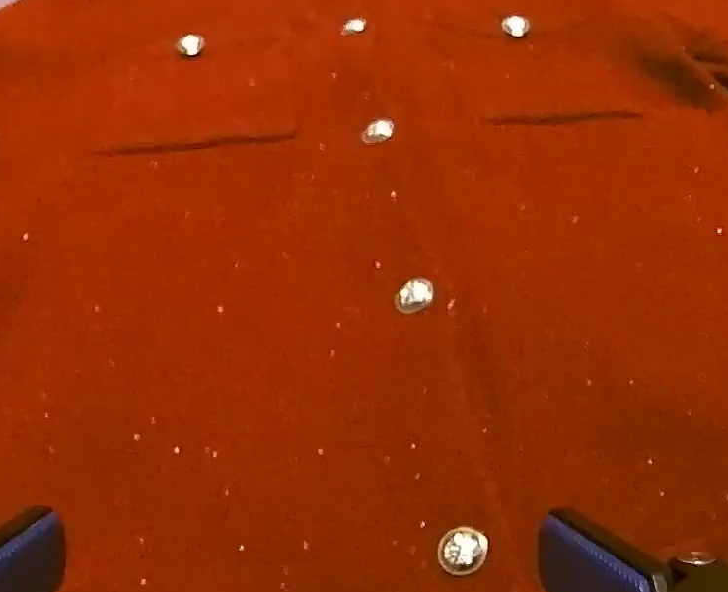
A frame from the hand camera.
depth to pixel (x=386, y=216)	34.7 cm
distance to pixel (x=461, y=173) minus distance to pixel (x=556, y=301)	5.2 cm
estimated depth of pixel (x=102, y=155)	38.0 cm
farther from lens, pixel (x=8, y=590) or pixel (x=523, y=394)	pixel (x=523, y=394)
Distance (pixel (x=386, y=216), pixel (x=102, y=155))	16.0 cm
pixel (x=527, y=450) depth value	27.2 cm
range pixel (x=8, y=590) to pixel (x=556, y=301)	26.2 cm
